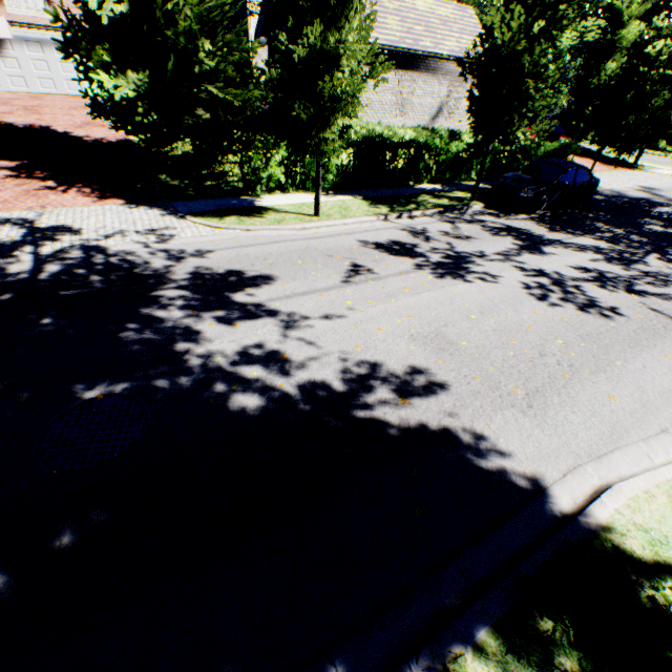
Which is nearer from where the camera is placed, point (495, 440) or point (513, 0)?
point (495, 440)

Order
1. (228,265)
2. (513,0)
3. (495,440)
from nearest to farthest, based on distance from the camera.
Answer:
1. (495,440)
2. (228,265)
3. (513,0)

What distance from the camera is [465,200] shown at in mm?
13617

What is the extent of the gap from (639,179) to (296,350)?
2736 cm

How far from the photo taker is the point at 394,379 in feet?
16.6

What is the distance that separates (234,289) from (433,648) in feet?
19.9

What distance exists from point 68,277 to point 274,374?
4.99m

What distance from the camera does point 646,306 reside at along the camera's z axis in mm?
7512

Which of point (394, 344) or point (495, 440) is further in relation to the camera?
point (394, 344)

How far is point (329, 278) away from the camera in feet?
24.5

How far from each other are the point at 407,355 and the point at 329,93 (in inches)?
249

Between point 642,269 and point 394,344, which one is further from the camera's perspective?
point 642,269

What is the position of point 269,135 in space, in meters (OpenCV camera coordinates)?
(-1.76, -5.29, 8.89)

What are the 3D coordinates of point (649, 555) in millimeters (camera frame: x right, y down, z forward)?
(2993, 2101, 3209)

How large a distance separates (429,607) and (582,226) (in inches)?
548

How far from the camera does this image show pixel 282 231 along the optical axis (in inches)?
376

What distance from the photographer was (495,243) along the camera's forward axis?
33.2 feet

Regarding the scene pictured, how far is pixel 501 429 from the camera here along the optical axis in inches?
175

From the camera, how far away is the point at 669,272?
9.25 metres

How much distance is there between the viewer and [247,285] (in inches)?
274

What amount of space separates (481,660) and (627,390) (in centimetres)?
464

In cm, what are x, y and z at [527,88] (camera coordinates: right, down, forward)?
(576, -743, 1009)

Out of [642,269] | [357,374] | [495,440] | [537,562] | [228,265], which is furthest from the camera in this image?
[642,269]
